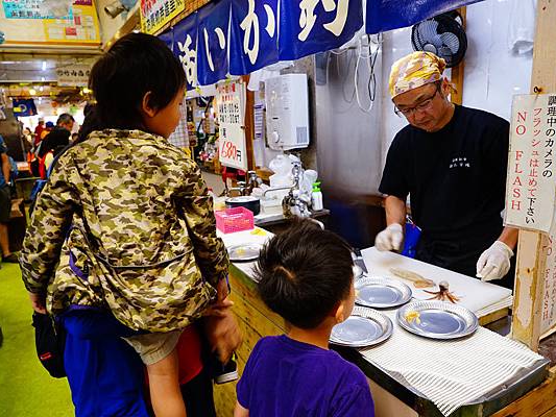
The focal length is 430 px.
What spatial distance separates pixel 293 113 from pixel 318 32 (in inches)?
69.1

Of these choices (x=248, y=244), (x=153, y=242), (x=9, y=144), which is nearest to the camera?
(x=153, y=242)

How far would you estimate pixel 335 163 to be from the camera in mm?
4476

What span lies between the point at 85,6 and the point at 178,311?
8.60 m

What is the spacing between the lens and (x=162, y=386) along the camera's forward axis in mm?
1430

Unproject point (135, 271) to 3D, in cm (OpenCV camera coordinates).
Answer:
(-41, 18, 123)

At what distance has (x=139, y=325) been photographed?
1234 mm

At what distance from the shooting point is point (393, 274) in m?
2.20

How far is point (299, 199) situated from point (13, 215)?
550 centimetres

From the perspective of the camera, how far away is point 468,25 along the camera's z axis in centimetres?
328

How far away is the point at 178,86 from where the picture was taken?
142 centimetres

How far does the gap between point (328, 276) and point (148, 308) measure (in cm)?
52

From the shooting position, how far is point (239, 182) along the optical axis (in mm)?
4887

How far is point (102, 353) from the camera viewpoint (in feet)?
4.77

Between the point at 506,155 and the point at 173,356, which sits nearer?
the point at 173,356

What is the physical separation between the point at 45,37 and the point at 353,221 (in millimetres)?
6836

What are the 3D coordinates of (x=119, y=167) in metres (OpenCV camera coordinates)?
(-0.46, -0.12, 1.25)

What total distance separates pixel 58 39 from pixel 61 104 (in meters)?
9.46

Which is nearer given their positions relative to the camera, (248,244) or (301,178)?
(248,244)

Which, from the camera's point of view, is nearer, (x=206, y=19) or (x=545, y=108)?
(x=545, y=108)

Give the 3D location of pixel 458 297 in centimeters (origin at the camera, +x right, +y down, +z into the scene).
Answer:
(81, 40, 190)

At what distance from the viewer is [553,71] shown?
1.24 metres

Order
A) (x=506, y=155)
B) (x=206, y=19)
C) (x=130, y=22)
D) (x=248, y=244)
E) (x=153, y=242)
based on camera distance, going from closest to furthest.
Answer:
1. (x=153, y=242)
2. (x=506, y=155)
3. (x=248, y=244)
4. (x=206, y=19)
5. (x=130, y=22)
